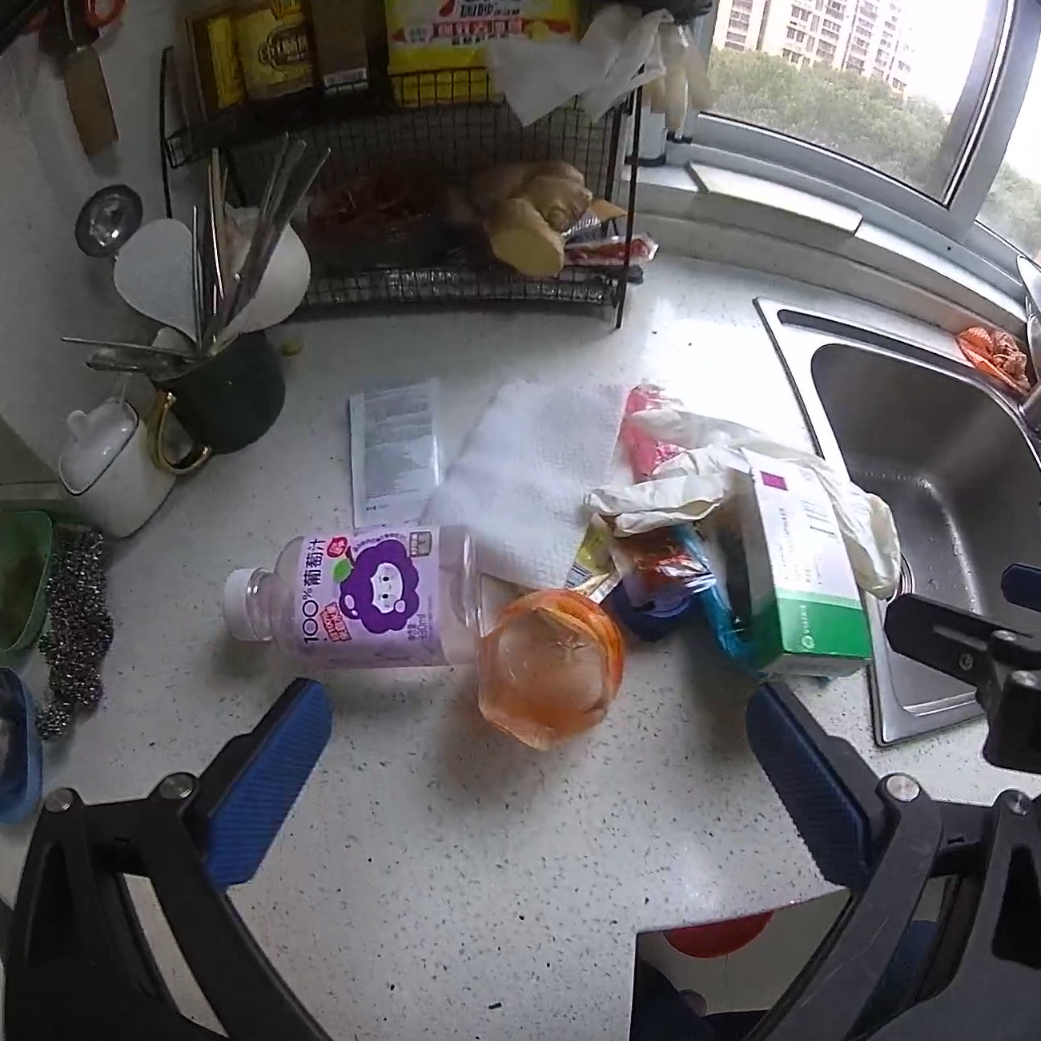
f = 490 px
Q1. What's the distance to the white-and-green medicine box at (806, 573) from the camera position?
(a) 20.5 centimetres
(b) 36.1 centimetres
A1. (a)

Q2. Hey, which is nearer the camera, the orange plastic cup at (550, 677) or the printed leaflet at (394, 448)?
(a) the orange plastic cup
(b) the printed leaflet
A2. (a)

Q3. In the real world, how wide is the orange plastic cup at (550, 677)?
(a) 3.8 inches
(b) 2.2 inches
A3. (b)

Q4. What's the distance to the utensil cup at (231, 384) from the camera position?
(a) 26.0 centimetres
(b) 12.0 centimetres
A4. (a)

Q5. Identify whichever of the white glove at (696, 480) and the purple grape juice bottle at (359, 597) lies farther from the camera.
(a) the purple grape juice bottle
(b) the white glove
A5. (b)

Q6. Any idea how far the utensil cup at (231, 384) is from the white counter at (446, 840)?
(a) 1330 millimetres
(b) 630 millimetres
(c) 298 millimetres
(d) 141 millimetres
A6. (c)

